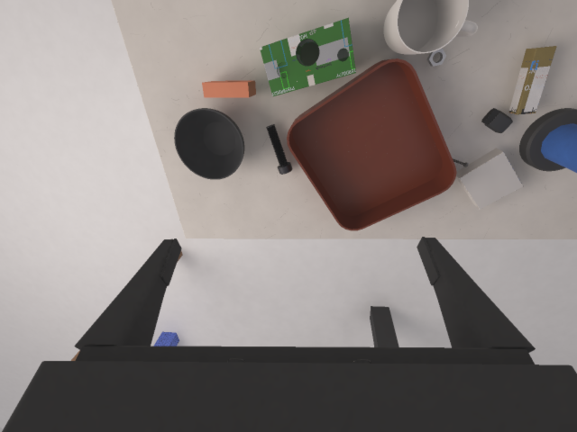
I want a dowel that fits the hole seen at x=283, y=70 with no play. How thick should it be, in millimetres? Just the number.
19
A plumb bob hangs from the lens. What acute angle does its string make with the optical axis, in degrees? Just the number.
30
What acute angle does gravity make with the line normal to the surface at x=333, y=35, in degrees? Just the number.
0
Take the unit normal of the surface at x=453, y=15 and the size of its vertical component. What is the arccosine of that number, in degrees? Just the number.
90
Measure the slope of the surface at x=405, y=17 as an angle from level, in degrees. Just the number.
0
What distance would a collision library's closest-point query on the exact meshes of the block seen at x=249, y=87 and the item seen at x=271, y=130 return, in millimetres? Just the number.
51
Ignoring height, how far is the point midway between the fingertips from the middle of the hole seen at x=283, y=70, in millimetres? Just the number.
77
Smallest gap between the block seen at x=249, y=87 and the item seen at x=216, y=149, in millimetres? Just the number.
15
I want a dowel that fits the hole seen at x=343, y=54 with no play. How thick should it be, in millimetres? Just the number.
14
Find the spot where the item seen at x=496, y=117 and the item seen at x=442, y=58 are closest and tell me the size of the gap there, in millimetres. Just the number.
105
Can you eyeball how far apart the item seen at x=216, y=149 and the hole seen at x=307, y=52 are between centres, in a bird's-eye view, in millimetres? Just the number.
200
